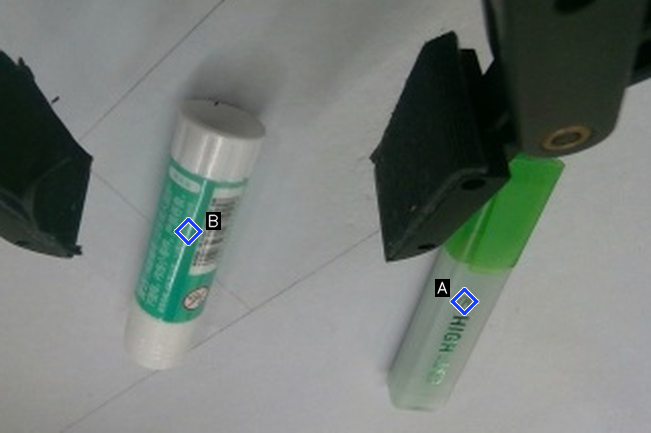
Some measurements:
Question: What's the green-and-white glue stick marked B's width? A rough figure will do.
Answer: ~22 mm

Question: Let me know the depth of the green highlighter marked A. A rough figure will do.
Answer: ~156 mm

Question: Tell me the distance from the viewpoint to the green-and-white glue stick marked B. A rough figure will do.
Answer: ~131 mm

